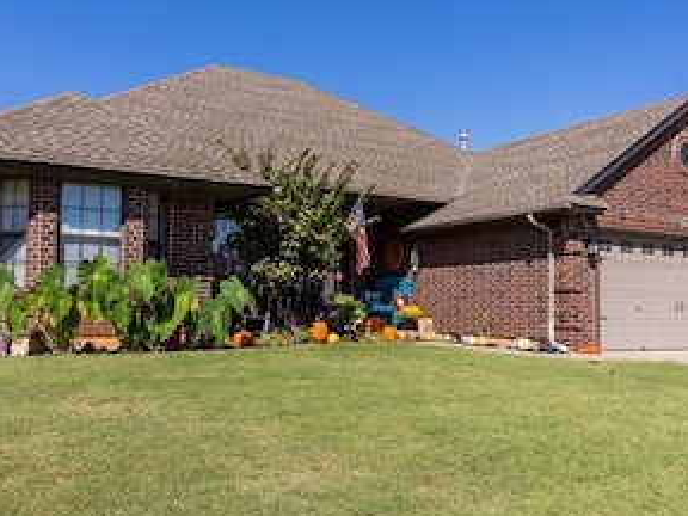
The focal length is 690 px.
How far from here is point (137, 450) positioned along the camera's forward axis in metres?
4.80

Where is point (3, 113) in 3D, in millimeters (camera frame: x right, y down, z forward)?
(-6067, -2556, 12129)

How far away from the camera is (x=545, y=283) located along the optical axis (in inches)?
546

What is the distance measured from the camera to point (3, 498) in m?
3.82

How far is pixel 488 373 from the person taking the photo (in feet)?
28.9

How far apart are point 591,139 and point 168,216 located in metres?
9.54

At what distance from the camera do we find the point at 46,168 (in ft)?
36.8

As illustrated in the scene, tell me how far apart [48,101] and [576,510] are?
12353mm

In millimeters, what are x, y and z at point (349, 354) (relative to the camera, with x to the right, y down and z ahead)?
(77, 1500, 10582)

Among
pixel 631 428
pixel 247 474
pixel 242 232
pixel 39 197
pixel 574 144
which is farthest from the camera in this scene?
pixel 574 144

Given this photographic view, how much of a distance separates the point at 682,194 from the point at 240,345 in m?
10.2

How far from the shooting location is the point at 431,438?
5.47 meters

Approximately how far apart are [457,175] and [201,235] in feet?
26.9

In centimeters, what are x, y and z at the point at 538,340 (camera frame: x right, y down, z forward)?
(386, 166, 1387)

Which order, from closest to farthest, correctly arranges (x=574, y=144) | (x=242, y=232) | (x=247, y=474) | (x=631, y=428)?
1. (x=247, y=474)
2. (x=631, y=428)
3. (x=242, y=232)
4. (x=574, y=144)

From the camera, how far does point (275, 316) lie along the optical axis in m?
14.2

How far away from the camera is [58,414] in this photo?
5.66 m

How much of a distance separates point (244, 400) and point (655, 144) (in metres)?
11.9

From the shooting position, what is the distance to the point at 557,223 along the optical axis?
1378 cm

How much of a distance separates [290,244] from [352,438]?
7976mm

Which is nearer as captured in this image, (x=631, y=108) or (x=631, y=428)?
(x=631, y=428)

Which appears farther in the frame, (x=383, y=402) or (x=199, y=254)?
(x=199, y=254)

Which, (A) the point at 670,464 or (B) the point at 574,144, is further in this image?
(B) the point at 574,144
